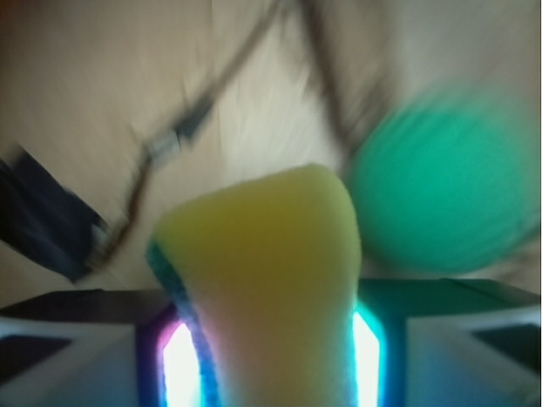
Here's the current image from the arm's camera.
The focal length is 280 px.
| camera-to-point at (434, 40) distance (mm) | 78 |
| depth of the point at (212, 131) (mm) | 86 |
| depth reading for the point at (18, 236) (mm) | 91 |
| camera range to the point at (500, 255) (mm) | 82 |
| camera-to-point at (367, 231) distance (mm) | 85 |
